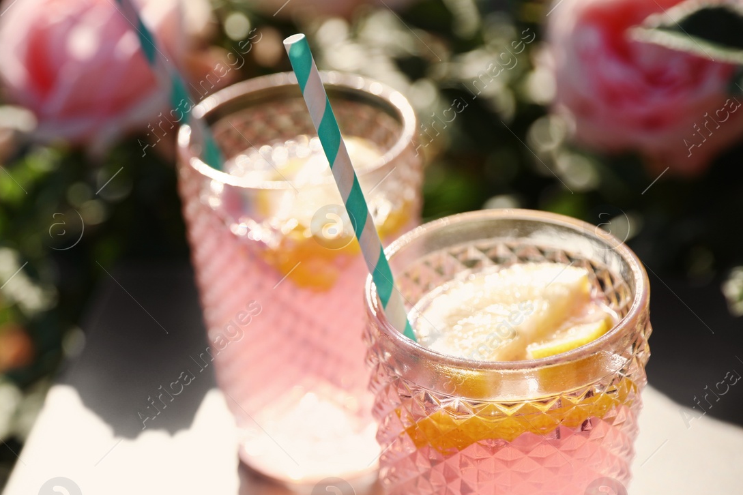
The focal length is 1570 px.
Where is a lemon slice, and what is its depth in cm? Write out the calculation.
Position in the image: (516, 419)
Edge pixels: (409, 436), (636, 397)
Size in the image = sqrt((636 - 409)^2 + (436 - 397)^2) = 230 px
Real size: about 6.6 cm
Distance = focal length * real size / size in the image = 1570 * 6.6 / 230 = 45.1 cm
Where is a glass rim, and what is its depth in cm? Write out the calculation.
Position in the image: (522, 363)
Edge pixels: (366, 300), (648, 289)
Size in the image = sqrt((648 - 366)^2 + (300 - 289)^2) = 282 px
Real size: about 8.2 cm
Distance = focal length * real size / size in the image = 1570 * 8.2 / 282 = 45.7 cm
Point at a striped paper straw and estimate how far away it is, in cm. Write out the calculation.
Position in the image: (348, 181)
Edge pixels: (293, 35), (409, 338)
Size in the image = sqrt((409 - 293)^2 + (338 - 35)^2) = 324 px
Real size: about 9.7 cm
Distance = focal length * real size / size in the image = 1570 * 9.7 / 324 = 47.0 cm
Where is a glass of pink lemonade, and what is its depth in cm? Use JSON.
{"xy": [507, 436], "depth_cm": 45.2}
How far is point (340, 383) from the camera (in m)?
0.575
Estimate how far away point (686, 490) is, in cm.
55.1
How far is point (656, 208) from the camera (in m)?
0.685
